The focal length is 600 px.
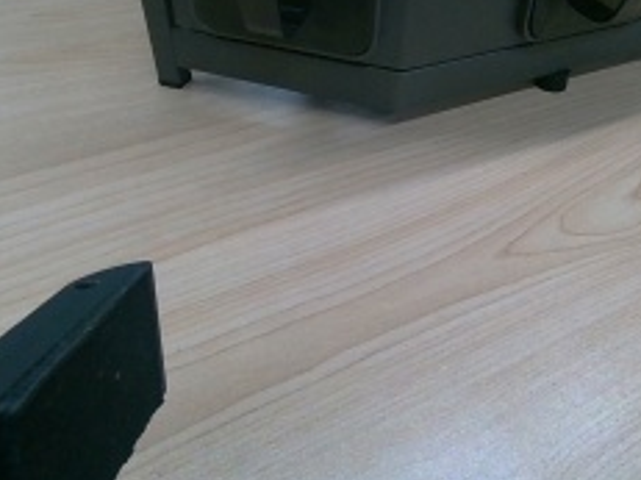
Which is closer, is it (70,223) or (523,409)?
(523,409)

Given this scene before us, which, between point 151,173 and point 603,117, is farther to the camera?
point 603,117

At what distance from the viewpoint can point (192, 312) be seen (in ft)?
0.690

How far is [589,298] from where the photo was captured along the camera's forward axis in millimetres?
217

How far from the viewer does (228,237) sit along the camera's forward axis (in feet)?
0.784

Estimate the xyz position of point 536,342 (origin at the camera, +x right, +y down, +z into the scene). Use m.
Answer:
(0.074, 0.035, 0.201)

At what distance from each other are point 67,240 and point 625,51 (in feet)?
1.077

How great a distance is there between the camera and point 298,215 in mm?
249

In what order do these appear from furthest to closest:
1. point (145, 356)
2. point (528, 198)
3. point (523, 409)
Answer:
point (528, 198)
point (523, 409)
point (145, 356)

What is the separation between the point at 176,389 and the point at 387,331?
0.070m

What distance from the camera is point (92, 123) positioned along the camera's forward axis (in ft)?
0.984

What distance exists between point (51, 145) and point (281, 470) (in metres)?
0.195

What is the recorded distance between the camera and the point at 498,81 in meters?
0.315

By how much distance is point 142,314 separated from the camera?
0.284ft

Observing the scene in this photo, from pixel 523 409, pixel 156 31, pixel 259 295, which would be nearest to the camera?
pixel 523 409

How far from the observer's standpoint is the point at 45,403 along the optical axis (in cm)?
6.3

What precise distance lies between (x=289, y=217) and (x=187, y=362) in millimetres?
78

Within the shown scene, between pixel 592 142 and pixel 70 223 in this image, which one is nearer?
pixel 70 223

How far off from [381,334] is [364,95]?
136mm

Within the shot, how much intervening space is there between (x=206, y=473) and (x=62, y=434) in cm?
10.8

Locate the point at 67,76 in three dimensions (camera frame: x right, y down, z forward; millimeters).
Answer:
(-136, -88, 335)

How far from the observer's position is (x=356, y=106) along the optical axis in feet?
1.043

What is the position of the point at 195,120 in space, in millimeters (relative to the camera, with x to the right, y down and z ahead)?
(-61, -59, 303)
